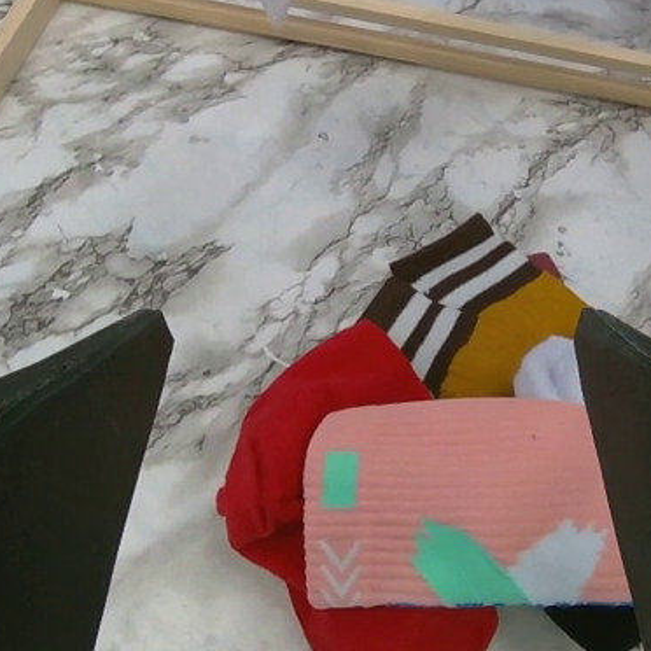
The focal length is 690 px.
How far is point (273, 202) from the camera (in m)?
0.418
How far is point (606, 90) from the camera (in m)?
0.512
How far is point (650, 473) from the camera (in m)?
0.107
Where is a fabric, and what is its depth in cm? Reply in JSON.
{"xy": [499, 520], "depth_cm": 24.7}
